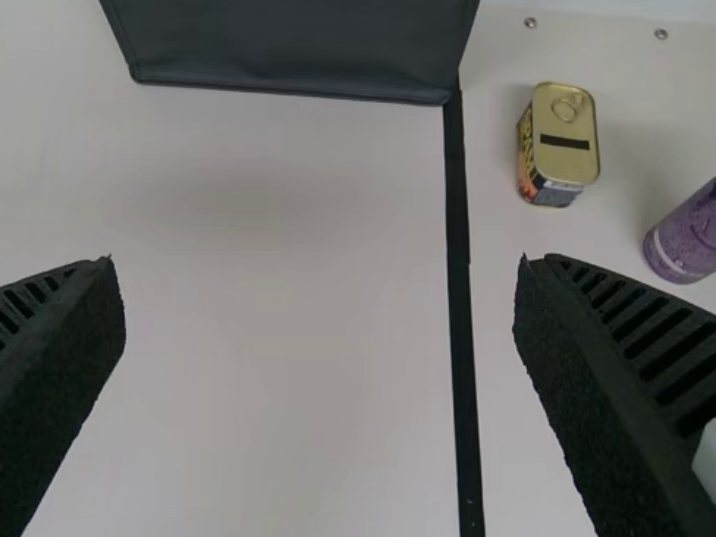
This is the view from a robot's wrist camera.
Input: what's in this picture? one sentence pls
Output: A wrist-camera view of a white surface with a dark fabric-like item, a black strip, a gold-topped tin and a purple cylindrical object, with black gripper fingers at the sides.
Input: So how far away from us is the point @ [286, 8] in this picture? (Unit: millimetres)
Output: Roughly 438 millimeters from the viewpoint.
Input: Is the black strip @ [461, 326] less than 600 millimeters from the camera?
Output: Yes.
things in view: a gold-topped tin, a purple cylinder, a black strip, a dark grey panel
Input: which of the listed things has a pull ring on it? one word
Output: Tin
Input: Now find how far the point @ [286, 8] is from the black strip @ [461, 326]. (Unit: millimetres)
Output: Estimated: 284 millimeters.
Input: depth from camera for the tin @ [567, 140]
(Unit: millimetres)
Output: About 475 millimeters from the camera.
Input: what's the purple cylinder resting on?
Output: It's resting on the white surface.
